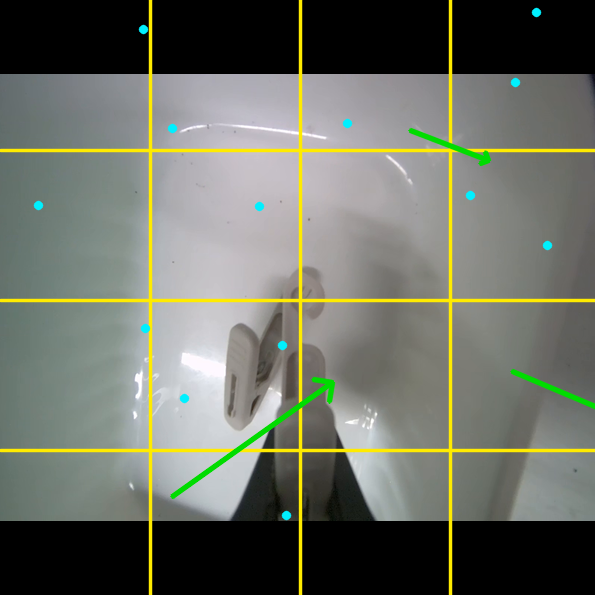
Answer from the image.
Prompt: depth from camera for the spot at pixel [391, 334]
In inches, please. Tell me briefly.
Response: Around 4.8 inches.

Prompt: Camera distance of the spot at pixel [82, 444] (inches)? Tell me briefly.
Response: The camera is 4.6 inches from the spot at pixel [82, 444].

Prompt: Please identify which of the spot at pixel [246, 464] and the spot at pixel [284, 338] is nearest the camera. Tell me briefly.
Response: Pretty sure it's the spot at pixel [284, 338].

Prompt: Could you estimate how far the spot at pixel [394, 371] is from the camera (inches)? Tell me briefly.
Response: That's 4.9 inches.

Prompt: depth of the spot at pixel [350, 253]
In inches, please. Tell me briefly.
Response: That's 4.7 inches.

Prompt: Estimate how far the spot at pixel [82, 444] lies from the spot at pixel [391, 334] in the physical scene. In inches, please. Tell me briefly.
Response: Best guess: 6.0 inches.

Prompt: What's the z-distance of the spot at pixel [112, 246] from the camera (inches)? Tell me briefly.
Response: It's about 4.5 inches away.

